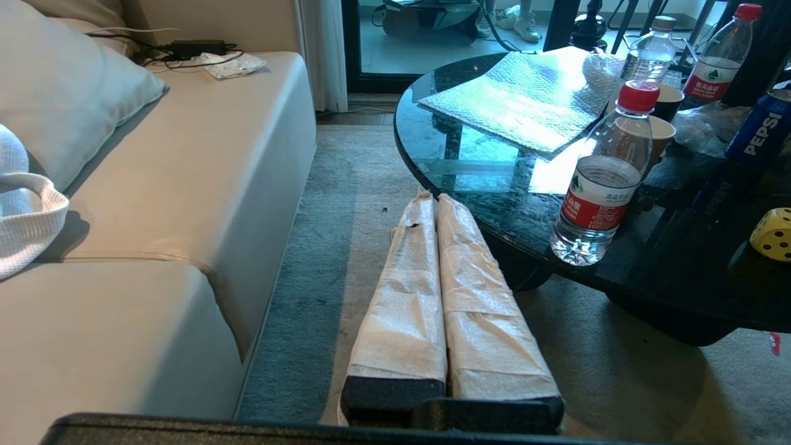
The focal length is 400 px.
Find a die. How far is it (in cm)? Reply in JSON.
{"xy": [772, 235], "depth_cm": 48.8}
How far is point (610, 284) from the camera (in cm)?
47.0
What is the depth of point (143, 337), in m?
0.421
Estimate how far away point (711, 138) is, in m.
0.691
